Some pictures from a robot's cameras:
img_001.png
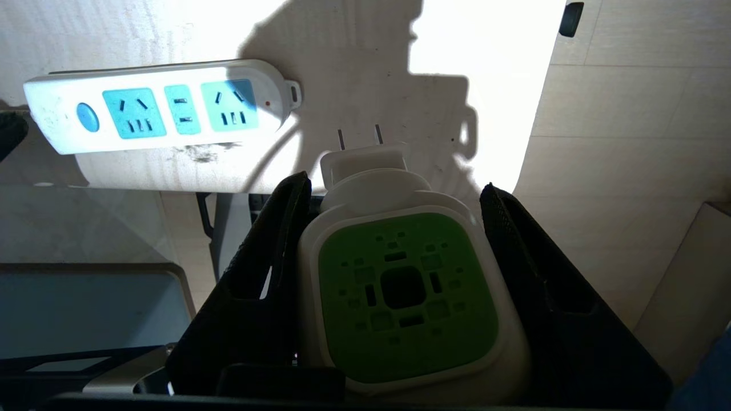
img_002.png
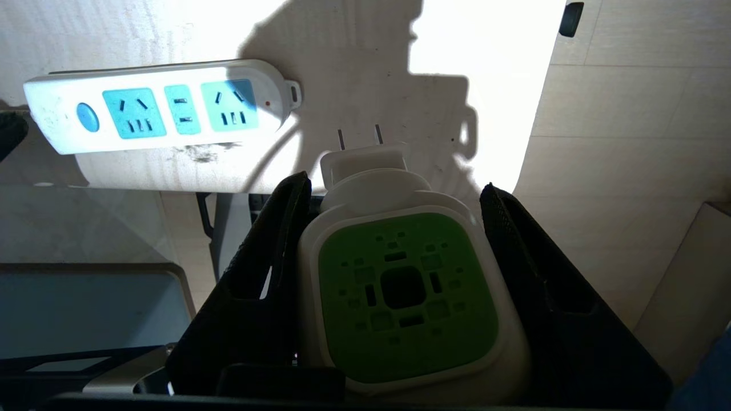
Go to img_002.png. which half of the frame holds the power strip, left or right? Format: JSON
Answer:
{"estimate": "left"}
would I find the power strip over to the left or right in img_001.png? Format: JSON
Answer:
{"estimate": "left"}
